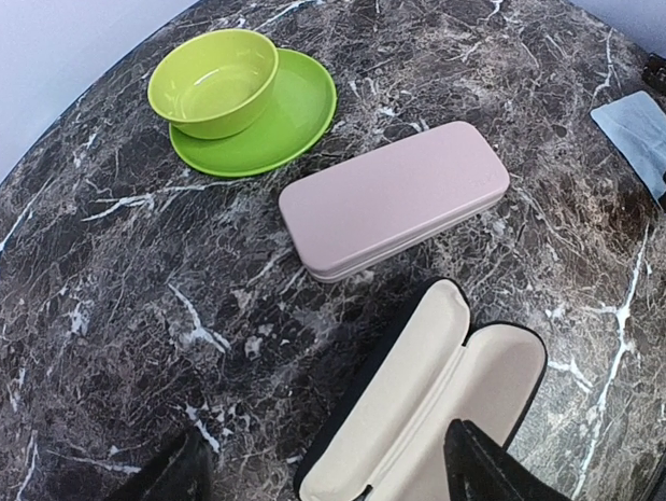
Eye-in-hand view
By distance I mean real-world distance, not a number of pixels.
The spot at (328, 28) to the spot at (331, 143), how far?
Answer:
Roughly 16.5 cm.
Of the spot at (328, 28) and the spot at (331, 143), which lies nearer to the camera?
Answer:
The spot at (331, 143).
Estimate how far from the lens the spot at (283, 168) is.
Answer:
Roughly 29.3 cm.
